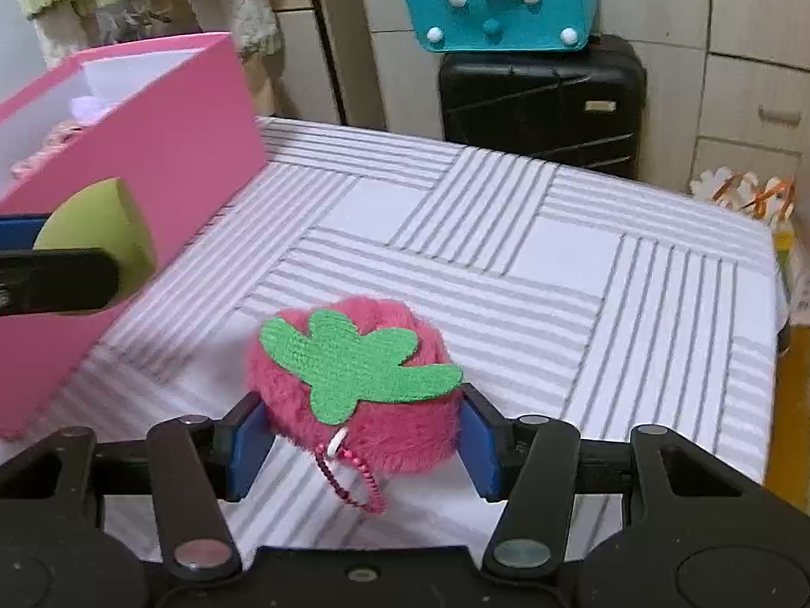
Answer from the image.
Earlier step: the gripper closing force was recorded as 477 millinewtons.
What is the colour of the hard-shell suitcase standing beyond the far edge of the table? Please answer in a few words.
It is black.

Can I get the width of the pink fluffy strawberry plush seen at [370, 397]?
About 5.1 cm

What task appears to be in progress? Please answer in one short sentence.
A gripper appears to be picking up or placing a fluffy plush item at a table.

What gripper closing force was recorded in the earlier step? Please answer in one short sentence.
The recorded gripper closing force was 477 millinewtons.

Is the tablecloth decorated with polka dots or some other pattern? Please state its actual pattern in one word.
Stripes

